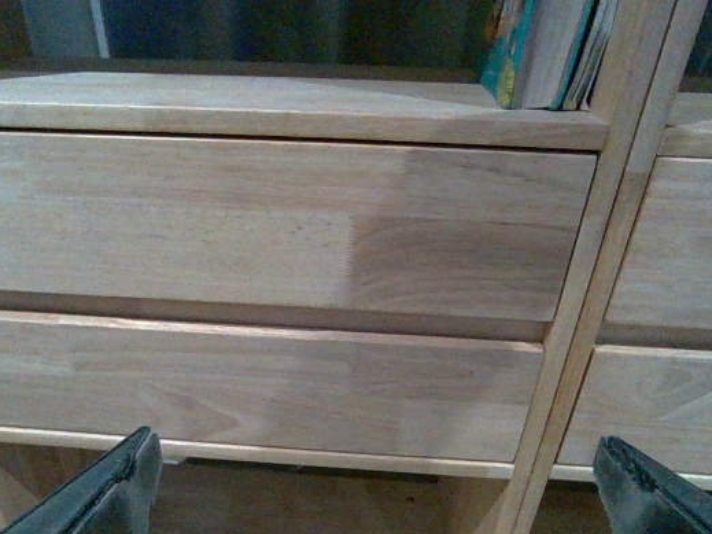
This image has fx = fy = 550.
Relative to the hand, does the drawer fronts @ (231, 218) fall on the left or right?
left
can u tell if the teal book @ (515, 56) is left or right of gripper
right
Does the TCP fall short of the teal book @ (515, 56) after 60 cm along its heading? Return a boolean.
false
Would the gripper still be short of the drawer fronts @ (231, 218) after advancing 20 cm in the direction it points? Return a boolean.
true
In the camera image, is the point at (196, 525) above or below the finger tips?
below
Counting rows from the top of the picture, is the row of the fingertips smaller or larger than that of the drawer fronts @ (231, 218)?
larger
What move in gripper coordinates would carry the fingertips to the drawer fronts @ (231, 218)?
7.9 cm left / 5.7 cm down / 31.4 cm forward
